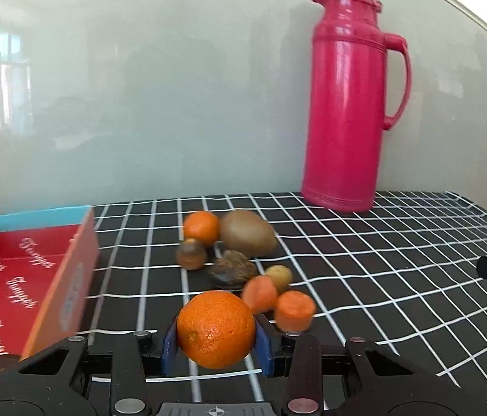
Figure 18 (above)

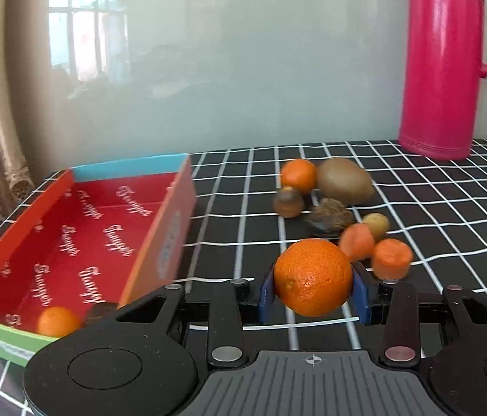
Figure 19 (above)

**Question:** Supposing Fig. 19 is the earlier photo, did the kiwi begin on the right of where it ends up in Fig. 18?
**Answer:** Yes

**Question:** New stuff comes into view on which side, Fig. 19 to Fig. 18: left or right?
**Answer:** Right

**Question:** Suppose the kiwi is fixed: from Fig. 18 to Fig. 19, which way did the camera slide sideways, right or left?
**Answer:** Left

